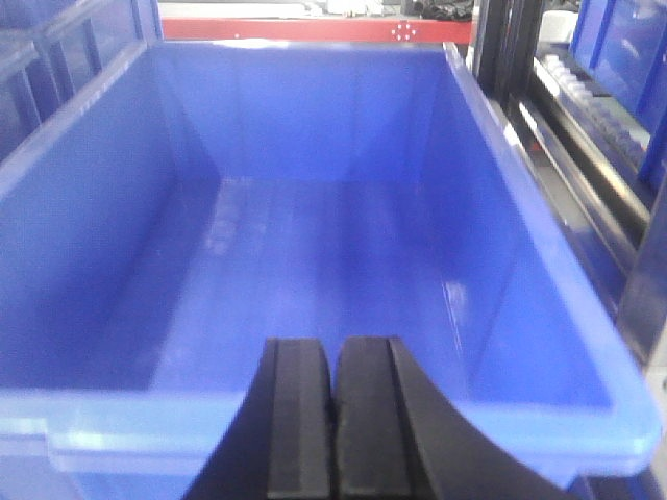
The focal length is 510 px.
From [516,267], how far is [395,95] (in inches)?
13.02

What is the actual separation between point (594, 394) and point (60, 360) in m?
0.354

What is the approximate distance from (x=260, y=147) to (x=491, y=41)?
0.384m

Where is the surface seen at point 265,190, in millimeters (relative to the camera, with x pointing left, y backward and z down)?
(85, -640, -53)

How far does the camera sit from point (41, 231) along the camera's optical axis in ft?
1.190

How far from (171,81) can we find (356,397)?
1.864 ft

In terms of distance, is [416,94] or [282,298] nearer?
[282,298]

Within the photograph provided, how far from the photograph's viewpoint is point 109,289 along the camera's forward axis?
465 millimetres

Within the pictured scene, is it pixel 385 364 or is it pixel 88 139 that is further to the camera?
pixel 88 139

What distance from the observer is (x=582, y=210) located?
63.8 centimetres

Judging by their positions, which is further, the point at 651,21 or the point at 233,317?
the point at 651,21

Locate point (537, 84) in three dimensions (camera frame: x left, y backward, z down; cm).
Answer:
(-35.5, -90.7, -25.9)

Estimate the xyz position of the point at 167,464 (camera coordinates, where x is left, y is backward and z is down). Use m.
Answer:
(0.066, -0.205, 0.091)

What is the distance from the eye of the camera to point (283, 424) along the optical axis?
0.272 ft

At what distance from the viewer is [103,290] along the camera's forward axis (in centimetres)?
45.2

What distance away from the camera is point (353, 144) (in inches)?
24.98

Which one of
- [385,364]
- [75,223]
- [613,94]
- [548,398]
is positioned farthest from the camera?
[613,94]

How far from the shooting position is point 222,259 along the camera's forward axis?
533 mm

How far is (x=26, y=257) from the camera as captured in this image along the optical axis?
0.346m

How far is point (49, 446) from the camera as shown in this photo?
20.1 centimetres

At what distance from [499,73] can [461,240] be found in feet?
1.373

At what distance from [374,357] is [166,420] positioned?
0.136 metres

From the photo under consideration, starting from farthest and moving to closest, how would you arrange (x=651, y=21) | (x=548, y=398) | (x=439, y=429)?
(x=651, y=21)
(x=548, y=398)
(x=439, y=429)
